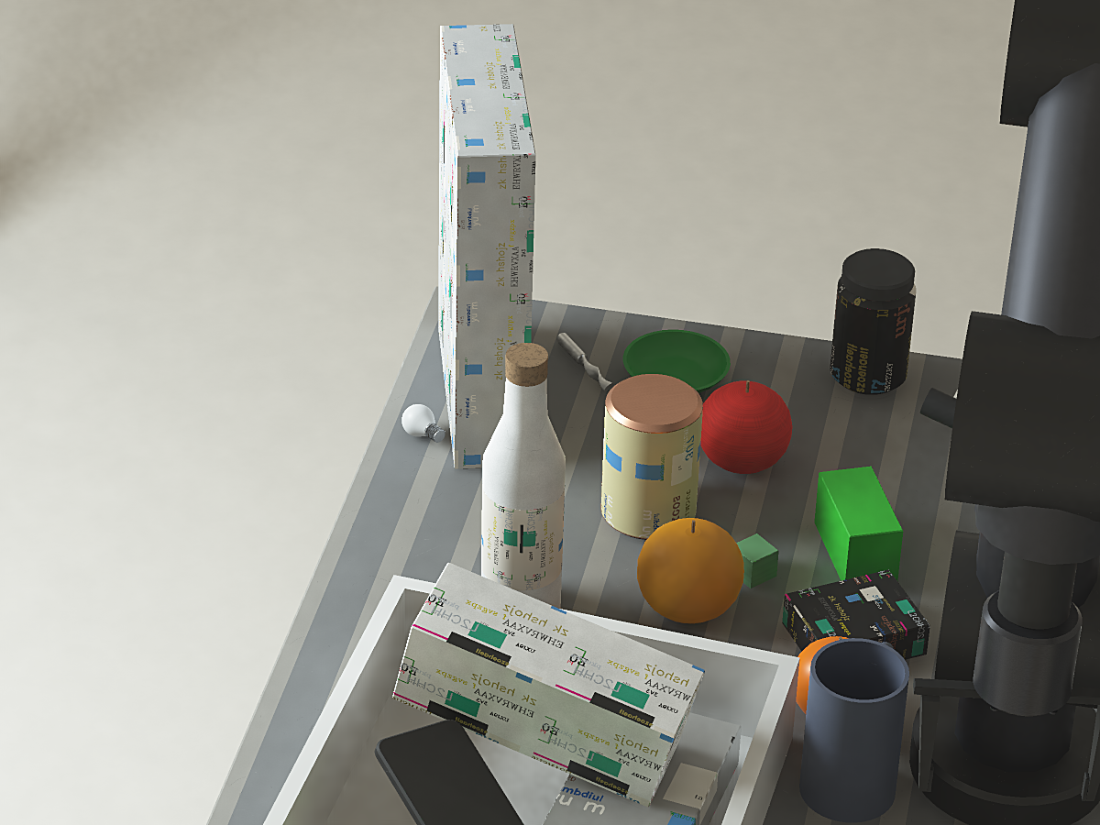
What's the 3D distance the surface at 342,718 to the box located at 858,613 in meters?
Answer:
Straight line: 0.41 m.
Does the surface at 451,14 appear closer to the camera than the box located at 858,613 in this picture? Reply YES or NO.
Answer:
NO.
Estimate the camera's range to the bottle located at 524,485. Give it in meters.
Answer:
2.37 m from the camera.
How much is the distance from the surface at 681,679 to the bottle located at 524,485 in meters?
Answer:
Close to 0.22 m.
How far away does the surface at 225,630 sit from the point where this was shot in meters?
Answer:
I'd estimate 3.43 m.
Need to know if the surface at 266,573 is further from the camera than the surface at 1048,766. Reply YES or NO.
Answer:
YES.
